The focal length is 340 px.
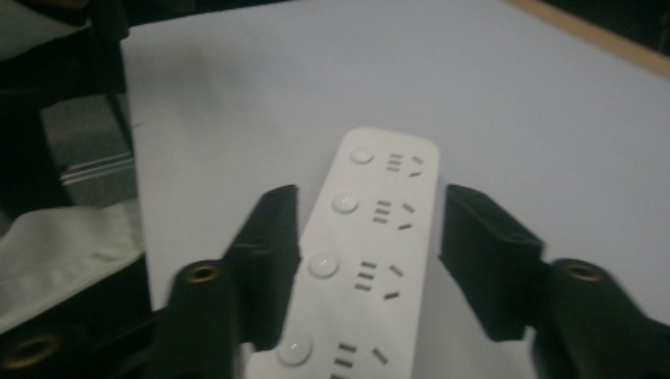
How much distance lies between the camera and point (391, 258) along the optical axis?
0.595 feet

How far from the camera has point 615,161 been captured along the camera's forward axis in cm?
28.3

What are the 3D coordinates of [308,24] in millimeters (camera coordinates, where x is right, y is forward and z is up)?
(-33, 445, 215)

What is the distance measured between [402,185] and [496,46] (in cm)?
30.7

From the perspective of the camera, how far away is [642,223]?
24.1cm

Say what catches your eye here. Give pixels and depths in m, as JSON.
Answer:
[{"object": "power strip", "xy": [372, 245], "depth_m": 0.186}]

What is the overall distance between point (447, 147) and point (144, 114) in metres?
0.272

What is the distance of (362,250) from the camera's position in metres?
0.184

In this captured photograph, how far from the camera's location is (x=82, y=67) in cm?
38.5

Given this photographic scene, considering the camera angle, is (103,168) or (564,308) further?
(103,168)

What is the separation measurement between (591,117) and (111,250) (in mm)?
441

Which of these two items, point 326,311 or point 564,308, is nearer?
point 564,308

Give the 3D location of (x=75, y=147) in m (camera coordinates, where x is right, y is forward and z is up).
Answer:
(-1.083, 1.422, 0.174)

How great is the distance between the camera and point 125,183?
129.3 centimetres

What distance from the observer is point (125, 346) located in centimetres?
6.2

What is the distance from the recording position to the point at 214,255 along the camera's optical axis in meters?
0.217

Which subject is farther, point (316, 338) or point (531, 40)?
point (531, 40)

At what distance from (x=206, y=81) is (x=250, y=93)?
0.054 m
